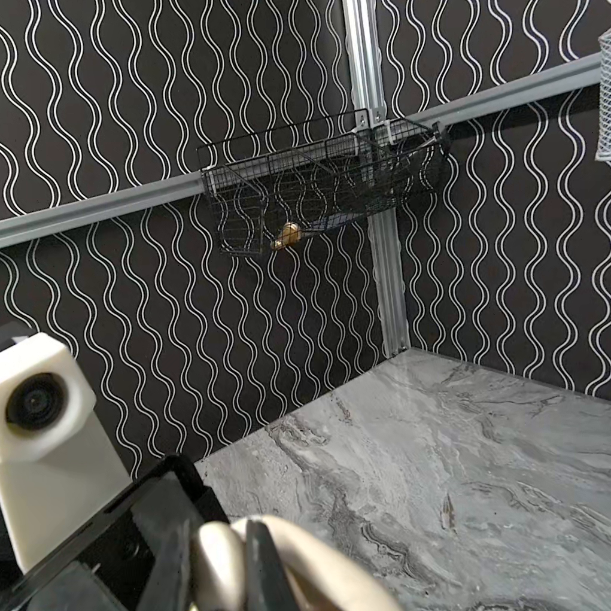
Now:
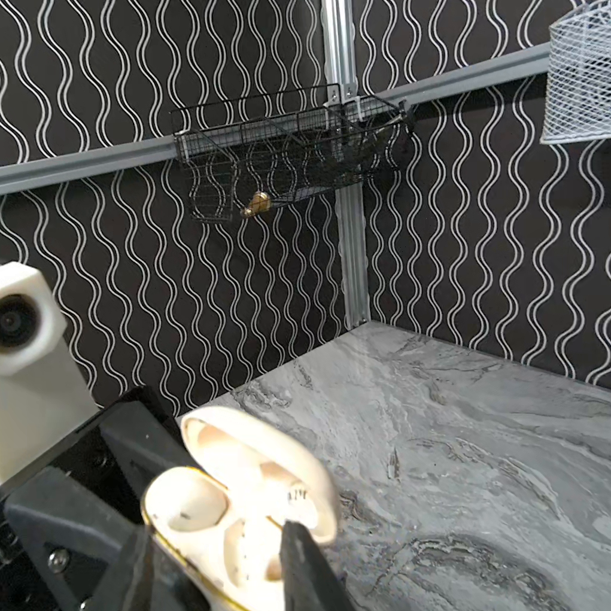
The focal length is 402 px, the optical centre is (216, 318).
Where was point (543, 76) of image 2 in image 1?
[593, 88]
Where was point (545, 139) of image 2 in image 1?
[602, 155]
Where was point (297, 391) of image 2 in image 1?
[336, 426]
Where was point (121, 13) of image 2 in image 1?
[147, 57]
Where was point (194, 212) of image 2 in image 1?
[223, 245]
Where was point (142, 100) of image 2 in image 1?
[170, 139]
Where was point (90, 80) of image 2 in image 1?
[118, 123]
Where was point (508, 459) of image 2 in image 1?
[582, 509]
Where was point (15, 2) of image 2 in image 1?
[47, 55]
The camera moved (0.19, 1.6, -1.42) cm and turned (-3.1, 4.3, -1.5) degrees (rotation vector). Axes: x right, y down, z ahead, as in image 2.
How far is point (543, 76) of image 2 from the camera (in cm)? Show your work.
Same point in image 1: (593, 88)
Lens distortion: small, but non-square pixels can throw off triangulation
Estimated depth ≈ 52.0 cm
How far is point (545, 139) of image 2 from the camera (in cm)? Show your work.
Same point in image 1: (602, 155)
Lens distortion: small, but non-square pixels can throw off triangulation
Estimated depth ≈ 42.7 cm
